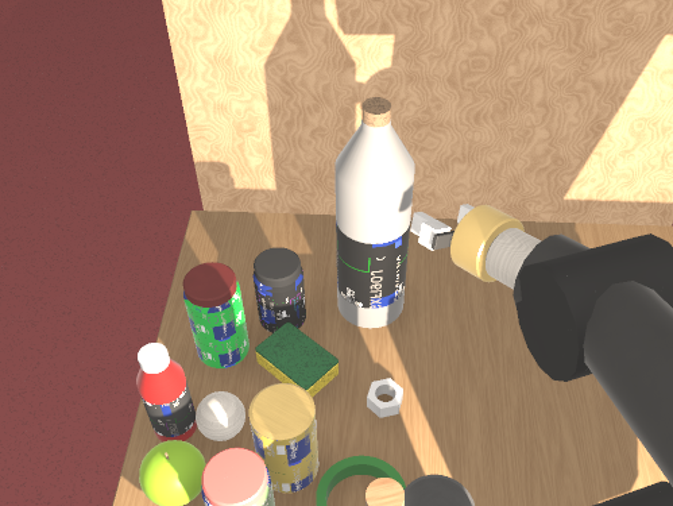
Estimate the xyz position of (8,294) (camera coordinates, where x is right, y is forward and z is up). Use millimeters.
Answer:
(-869, 2032, -113)

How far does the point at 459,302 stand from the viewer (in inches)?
39.09

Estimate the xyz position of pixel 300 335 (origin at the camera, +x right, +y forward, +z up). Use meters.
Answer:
(-0.044, 0.921, -0.101)

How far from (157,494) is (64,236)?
1.565m

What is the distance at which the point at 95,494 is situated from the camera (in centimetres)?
163.0

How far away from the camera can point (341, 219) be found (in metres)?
0.854

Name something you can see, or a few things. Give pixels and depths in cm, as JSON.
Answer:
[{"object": "jar", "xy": [239, 498], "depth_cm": 69.9}, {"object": "bottle", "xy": [372, 219], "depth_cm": 82.6}]

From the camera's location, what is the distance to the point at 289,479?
783mm

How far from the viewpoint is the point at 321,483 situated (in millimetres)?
790

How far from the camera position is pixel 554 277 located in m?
0.624

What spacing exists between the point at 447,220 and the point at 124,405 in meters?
1.037

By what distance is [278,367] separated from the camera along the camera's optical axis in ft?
2.917

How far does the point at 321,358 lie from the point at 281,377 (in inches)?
2.12

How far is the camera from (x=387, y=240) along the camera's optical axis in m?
0.854
